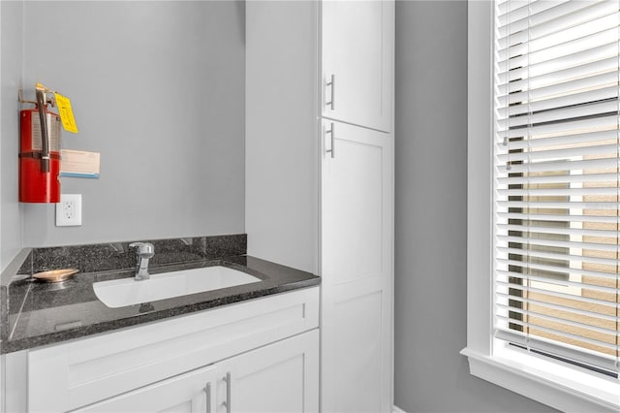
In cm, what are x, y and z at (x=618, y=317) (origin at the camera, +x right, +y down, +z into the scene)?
(95, 34, 106)

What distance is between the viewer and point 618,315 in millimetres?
1086

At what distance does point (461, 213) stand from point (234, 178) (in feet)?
3.41

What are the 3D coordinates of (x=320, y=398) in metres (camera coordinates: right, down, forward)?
(0.04, 0.72, 1.29)

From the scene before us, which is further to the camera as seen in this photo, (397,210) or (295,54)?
(397,210)

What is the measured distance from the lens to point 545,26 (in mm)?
1222

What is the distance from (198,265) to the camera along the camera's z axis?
4.82 ft

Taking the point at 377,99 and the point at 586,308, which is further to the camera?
the point at 377,99

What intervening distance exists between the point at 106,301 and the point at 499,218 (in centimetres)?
146

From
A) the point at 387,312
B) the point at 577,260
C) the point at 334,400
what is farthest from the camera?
the point at 387,312

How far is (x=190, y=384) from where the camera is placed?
0.95 meters

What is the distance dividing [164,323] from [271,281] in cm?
38

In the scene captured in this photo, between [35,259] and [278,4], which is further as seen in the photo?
[278,4]

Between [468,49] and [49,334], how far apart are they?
165 cm

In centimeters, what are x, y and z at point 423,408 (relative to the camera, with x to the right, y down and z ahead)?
(53, 94, 162)

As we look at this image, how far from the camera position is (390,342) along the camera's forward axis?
1.67 metres

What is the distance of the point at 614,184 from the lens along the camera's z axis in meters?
1.14

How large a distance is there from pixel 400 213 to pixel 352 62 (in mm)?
741

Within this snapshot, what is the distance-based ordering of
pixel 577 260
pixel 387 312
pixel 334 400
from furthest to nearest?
pixel 387 312 → pixel 334 400 → pixel 577 260

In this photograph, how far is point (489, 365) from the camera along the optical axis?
4.41ft

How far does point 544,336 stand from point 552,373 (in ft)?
0.41

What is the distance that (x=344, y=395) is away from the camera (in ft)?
4.61

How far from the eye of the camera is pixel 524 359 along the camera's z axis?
1300 millimetres
